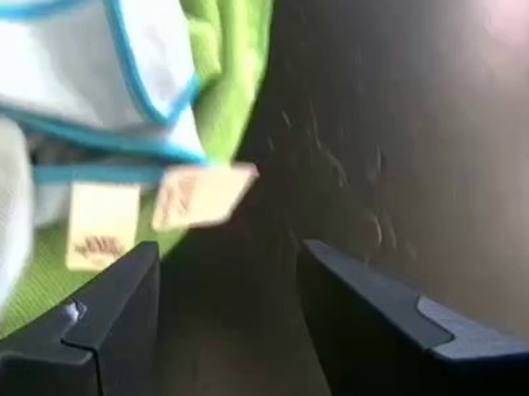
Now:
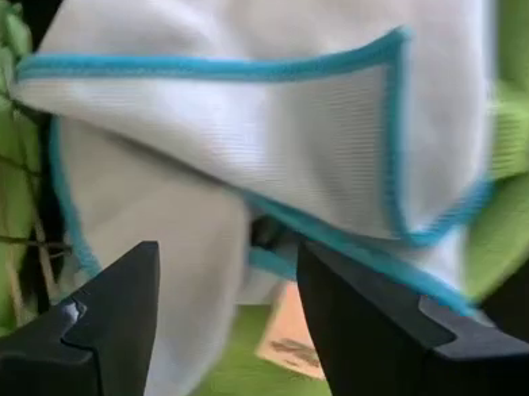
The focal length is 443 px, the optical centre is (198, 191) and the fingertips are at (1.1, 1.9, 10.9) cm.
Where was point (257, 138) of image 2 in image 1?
[14, 66]
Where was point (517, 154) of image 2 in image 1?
[212, 60]
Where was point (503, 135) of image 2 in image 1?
[200, 47]
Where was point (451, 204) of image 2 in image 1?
[178, 94]
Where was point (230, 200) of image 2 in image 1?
[3, 125]
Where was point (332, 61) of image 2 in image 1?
out of view
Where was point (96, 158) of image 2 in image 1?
out of view
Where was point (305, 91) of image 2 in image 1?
[44, 21]
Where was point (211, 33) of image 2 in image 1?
out of view
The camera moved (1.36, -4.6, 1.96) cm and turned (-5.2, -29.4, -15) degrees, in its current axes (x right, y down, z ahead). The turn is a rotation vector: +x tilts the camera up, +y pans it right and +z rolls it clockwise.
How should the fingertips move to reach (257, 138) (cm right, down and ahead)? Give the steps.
Same point in image 1: (14, 66)
Lens distortion: small
With the camera's turn undone = (14, 66) rotated by (5.2, 29.4, 15) degrees = (290, 16)
Shift in y = 16 - 138 = -122 px
Pixels from centre = 16 - 191 = -175 px
Depth = (focal length × move down - pixels from centre × move ahead) / shift = (443 × (-4.6) - (-175) × 1.96) / (-122) = (-2037.8 - (-343)) / (-122) = -1694.8 / (-122) = 13.9 cm
Right of the camera = (x - centre x) × depth / focal length = (257 - 198) × 13.9 / 443 = 1.9 cm
Down from the camera = (y - centre y) × depth / focal length = (138 - 191) × 13.9 / 443 = -1.7 cm
From the fingertips = (right, down, depth) - fingertips = (1.9, -1.7, 13.9) - (1.1, 1.9, 10.9) = (0.8, -3.6, 3.0) cm
Between the fingers? no
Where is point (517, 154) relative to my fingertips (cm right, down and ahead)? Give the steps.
Same point in image 1: (212, 60)
Lens distortion: small
With the camera's turn undone = (212, 60) rotated by (5.2, 29.4, 15) degrees = (521, 28)
Shift in y = 28 - 154 = -126 px
Pixels from centre = 28 - 191 = -163 px
Depth = (focal length × move down - pixels from centre × move ahead) / shift = (443 × (-4.6) - (-163) × 1.96) / (-126) = (-2037.8 - (-319.48)) / (-126) = -1718.32 / (-126) = 13.6 cm
Right of the camera = (x - centre x) × depth / focal length = (517 - 198) × 13.6 / 443 = 9.8 cm
Down from the camera = (y - centre y) × depth / focal length = (154 - 191) × 13.6 / 443 = -1.1 cm
From the fingertips = (right, down, depth) - fingertips = (9.8, -1.1, 13.6) - (1.1, 1.9, 10.9) = (8.7, -3.0, 2.7) cm
Between the fingers? no
